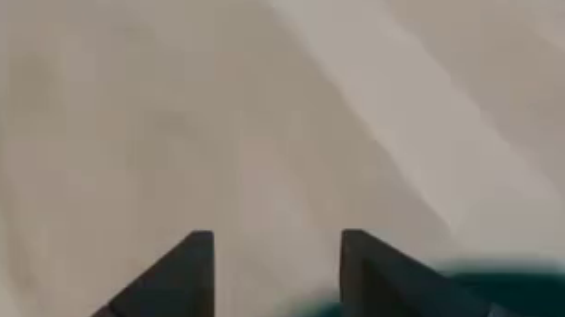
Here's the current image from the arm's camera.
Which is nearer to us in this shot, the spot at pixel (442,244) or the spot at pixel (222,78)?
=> the spot at pixel (442,244)
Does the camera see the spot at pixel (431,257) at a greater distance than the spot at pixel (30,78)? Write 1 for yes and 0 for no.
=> 0
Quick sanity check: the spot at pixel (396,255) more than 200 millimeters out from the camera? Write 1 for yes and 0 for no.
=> 0
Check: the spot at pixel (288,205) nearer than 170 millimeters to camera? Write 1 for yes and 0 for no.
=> 0
